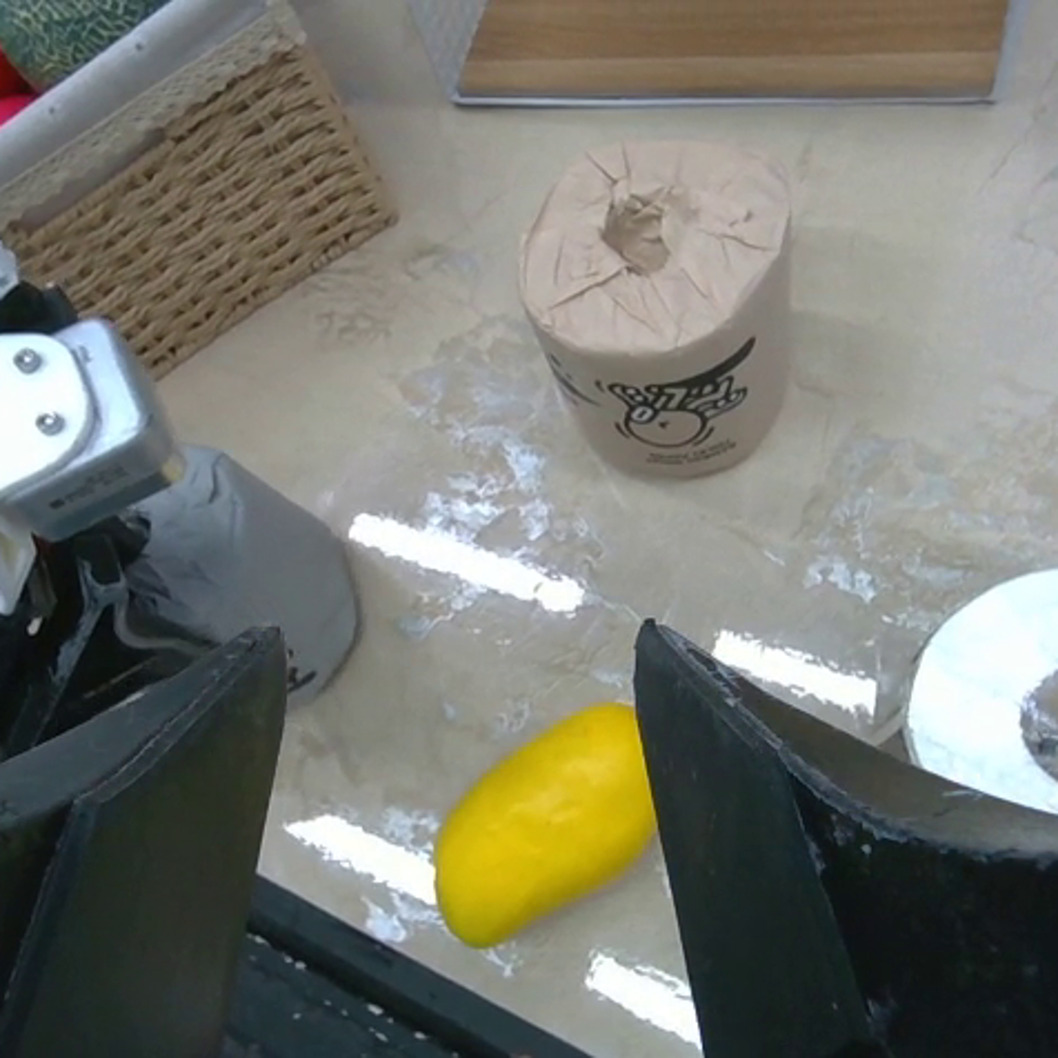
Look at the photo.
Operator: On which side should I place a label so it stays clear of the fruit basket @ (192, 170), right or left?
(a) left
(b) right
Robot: (b)
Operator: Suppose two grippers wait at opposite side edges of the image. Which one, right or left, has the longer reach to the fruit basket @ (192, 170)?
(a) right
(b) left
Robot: (a)
